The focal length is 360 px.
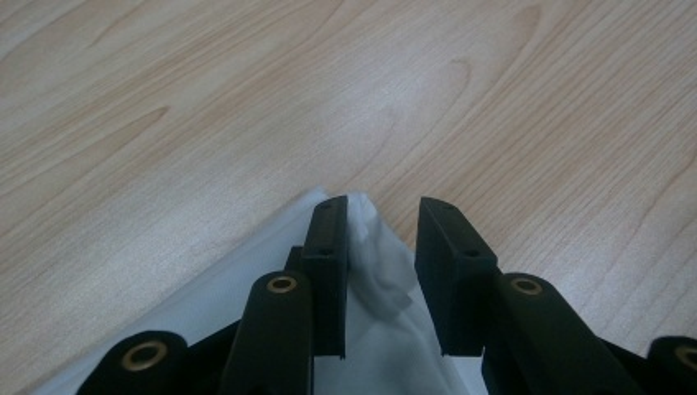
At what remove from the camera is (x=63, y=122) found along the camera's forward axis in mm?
143

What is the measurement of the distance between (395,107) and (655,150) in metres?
0.112

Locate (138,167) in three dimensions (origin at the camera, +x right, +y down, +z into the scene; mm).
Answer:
(-82, -12, 139)

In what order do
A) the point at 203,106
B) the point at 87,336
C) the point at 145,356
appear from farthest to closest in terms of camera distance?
the point at 203,106 → the point at 87,336 → the point at 145,356

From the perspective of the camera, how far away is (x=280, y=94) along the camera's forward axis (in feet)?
0.493

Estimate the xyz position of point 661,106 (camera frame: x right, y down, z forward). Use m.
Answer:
(0.139, -0.040, 0.156)

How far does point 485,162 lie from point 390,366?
0.291 feet

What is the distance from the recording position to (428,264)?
89 mm

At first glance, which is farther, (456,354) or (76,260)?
(76,260)

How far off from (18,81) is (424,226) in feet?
0.575

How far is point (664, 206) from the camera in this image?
0.467 feet

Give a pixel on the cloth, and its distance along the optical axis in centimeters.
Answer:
(373, 247), 11.5 centimeters

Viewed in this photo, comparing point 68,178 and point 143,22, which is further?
point 143,22

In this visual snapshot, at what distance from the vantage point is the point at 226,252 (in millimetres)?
131

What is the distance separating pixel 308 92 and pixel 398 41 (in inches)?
1.90

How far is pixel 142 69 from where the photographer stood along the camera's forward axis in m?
0.151

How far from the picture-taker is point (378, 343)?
0.329 feet

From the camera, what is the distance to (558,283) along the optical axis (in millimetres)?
132
